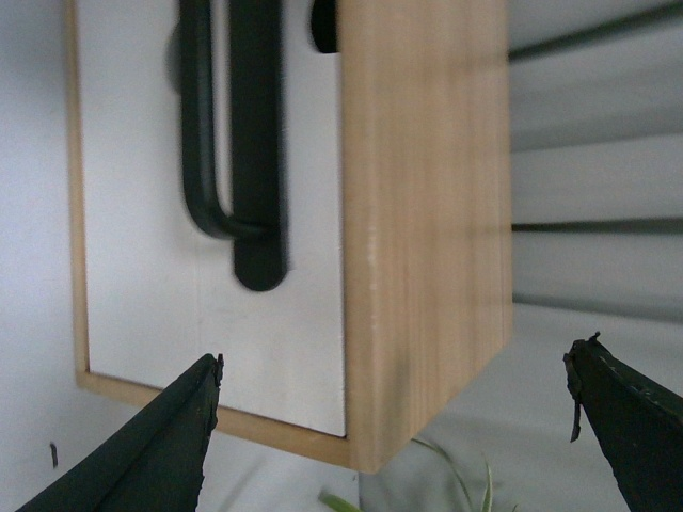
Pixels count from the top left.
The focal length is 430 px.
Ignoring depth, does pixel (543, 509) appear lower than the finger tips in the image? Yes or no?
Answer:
Yes.
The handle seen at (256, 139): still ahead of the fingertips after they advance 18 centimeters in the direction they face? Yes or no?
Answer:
no
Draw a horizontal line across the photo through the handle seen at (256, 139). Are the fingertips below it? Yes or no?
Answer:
Yes.
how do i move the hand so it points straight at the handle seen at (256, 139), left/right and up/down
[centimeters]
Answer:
I'd say 4.0 centimeters left and 2.9 centimeters up.
